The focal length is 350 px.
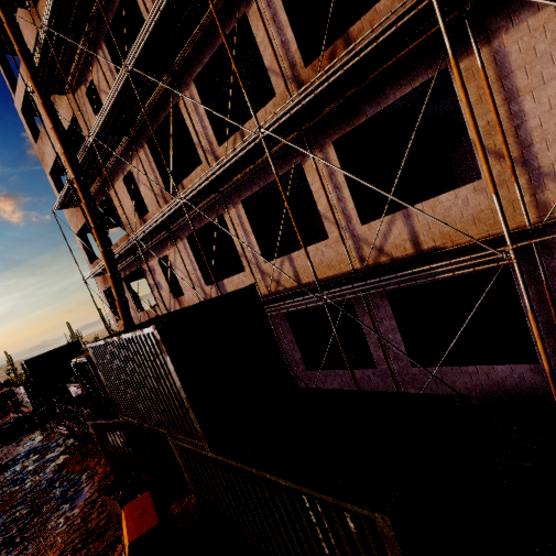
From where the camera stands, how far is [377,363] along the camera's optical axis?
9951mm

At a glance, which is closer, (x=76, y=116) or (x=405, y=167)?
(x=405, y=167)

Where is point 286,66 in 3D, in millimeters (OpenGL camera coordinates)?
(241, 5268, -9151)

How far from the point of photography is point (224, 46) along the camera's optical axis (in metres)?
10.6

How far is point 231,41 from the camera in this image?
1131cm

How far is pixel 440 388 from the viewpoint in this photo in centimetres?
877

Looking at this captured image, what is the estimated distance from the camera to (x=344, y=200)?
9.14 m

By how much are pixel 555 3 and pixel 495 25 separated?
6.95ft

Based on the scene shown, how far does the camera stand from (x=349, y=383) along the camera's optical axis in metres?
10.9

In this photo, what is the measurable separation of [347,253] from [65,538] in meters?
11.9

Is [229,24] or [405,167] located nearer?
[229,24]

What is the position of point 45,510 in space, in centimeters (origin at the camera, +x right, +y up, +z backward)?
(-885, -891, -1333)

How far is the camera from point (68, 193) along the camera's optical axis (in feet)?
60.2

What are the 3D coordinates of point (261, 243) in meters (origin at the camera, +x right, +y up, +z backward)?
(-0.54, 1.12, -12.03)

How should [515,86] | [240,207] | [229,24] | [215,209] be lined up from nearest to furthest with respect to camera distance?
[515,86] < [229,24] < [240,207] < [215,209]

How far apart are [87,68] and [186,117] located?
7010 millimetres

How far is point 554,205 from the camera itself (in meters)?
6.05

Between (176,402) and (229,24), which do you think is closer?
(176,402)

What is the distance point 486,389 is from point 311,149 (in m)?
7.23

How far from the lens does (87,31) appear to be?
14494mm

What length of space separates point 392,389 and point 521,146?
6.67 m

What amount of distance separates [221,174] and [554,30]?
7.65 meters

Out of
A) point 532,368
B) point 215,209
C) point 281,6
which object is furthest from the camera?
point 215,209
